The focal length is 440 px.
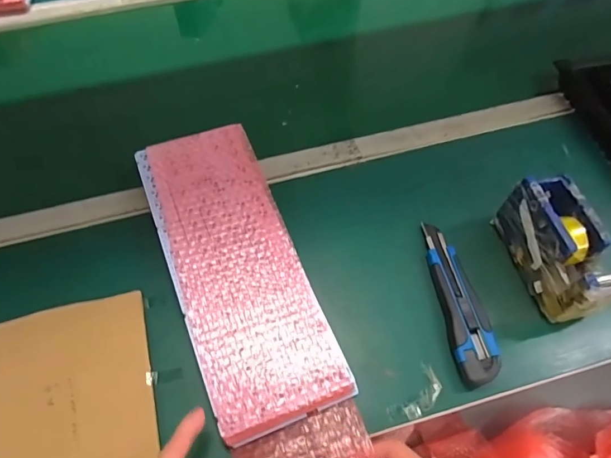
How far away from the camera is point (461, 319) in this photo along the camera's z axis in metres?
0.433

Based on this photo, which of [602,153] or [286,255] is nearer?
[286,255]

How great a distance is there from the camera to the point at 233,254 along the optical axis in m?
0.451

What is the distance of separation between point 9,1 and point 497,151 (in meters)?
0.797

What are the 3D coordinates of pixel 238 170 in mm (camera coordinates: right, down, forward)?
(-81, -69, 517)

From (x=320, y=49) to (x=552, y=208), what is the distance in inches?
27.36

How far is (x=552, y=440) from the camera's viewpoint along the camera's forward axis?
1.043m

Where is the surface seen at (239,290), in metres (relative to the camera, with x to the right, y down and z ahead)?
(-0.066, 0.062, 0.429)

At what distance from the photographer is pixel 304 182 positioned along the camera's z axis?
562 millimetres

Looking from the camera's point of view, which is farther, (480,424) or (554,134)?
(480,424)

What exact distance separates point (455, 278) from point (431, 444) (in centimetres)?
73.5

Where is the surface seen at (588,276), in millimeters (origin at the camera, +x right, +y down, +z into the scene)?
(245, 42, 391)

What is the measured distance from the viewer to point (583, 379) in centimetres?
136.0

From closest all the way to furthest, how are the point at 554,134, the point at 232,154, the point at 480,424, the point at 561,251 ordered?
the point at 561,251, the point at 232,154, the point at 554,134, the point at 480,424

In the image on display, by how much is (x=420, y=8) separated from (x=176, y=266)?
30.54 inches

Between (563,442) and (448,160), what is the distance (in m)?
0.871

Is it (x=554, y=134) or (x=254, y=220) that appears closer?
(x=254, y=220)

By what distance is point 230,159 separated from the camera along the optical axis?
20.70 inches

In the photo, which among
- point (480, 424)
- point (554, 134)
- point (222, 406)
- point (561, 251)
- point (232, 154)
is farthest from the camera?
point (480, 424)

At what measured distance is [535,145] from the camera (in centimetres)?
57.8

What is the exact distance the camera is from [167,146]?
52.4 cm

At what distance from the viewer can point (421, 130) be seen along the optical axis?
0.594m

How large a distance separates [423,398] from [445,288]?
11.3 cm
